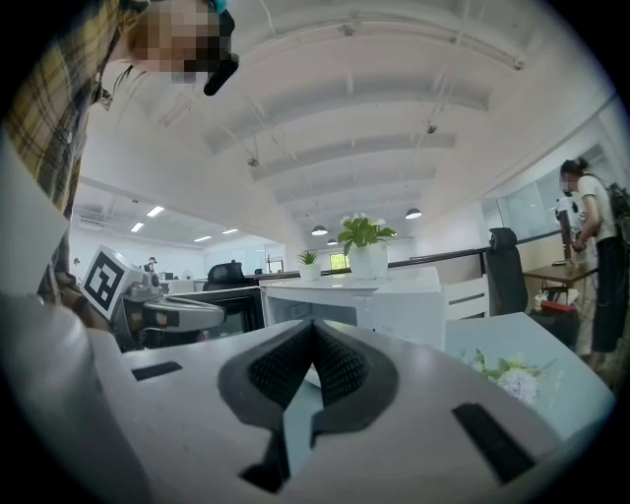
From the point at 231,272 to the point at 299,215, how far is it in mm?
4823

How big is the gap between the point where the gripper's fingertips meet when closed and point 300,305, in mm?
448

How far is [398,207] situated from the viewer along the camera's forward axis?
4.980m

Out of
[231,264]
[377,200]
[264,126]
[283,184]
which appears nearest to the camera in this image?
[231,264]

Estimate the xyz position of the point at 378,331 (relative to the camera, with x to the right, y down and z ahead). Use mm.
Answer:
(90, 119, 187)

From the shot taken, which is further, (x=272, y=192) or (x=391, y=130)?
(x=272, y=192)

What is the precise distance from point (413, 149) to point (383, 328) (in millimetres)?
4326

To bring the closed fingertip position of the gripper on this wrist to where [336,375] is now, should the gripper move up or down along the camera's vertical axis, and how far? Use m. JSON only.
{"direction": "down", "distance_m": 0.028}

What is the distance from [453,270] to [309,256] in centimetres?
96.6

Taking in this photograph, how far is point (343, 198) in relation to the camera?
483.2 cm

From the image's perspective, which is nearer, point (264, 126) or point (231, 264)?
point (231, 264)

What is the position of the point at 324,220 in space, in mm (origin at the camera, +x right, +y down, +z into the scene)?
(340, -1164, 5955)

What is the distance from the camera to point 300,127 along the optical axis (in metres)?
2.413

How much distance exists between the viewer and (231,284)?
1.089 meters

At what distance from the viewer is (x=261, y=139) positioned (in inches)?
98.24

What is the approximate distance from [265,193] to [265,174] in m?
0.767

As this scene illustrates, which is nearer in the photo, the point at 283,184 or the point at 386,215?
the point at 283,184

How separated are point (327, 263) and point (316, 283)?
22.603 feet

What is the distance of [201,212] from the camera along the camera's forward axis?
8.114 feet

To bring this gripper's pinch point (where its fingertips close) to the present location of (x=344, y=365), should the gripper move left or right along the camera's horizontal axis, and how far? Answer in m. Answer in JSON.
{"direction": "right", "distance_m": 0.023}

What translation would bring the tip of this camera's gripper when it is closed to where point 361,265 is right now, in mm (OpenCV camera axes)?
(99, -19, 184)

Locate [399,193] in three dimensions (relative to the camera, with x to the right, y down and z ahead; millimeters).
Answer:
(2781, -1847, 4420)

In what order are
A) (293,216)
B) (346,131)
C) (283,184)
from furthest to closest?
1. (293,216)
2. (283,184)
3. (346,131)

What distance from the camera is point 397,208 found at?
504.0 cm

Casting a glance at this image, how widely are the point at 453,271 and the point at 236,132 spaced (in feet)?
12.049

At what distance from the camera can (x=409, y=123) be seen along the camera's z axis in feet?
7.140

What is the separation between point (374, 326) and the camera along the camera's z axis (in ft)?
0.637
